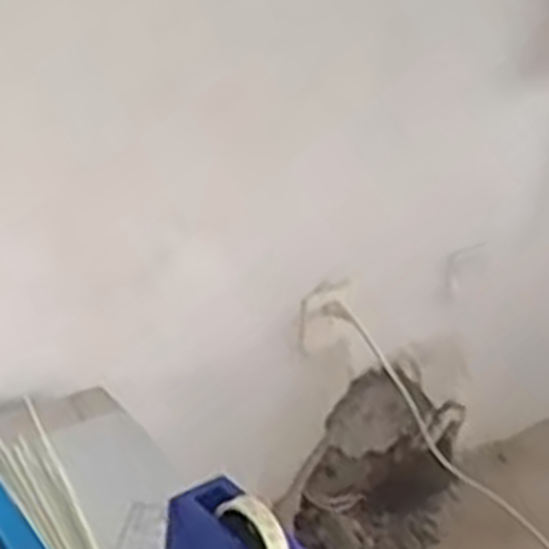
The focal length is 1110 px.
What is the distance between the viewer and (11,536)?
3.490 feet

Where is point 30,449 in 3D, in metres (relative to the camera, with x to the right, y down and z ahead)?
(-0.258, 0.186, 1.192)

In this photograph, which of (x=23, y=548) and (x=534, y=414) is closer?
(x=23, y=548)

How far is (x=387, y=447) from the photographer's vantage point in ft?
5.835

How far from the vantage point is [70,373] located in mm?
1323

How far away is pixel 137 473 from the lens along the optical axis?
1220mm

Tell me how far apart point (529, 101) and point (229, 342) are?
2.296ft

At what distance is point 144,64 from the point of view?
4.105 ft

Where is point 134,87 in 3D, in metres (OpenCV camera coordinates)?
(-0.158, -0.211, 1.256)

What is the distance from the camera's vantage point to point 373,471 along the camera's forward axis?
6.081ft

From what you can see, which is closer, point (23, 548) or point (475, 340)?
point (23, 548)

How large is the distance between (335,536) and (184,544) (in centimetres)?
74.4

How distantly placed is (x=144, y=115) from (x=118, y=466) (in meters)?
0.395

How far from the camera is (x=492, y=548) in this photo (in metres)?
1.653

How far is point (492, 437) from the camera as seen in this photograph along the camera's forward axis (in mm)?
1959

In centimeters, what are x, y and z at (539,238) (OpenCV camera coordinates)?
(44.4, -6.1, 183.3)

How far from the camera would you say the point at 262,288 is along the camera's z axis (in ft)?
4.705

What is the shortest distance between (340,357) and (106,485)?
0.502 m

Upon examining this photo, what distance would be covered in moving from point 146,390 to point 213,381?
0.095 m

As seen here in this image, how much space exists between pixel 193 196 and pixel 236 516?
0.483 metres
